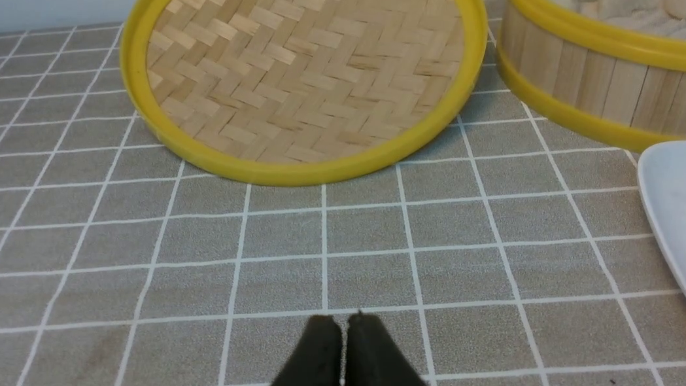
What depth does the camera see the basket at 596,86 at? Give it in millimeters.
Maybe 367 mm.
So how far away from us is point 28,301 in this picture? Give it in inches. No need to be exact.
Depth: 12 in.
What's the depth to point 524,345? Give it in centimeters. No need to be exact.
Somewhere near 27 cm.
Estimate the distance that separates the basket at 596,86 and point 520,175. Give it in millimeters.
71 mm
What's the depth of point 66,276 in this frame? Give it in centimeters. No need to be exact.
It's about 32 cm away.
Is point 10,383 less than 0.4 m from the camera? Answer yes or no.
yes
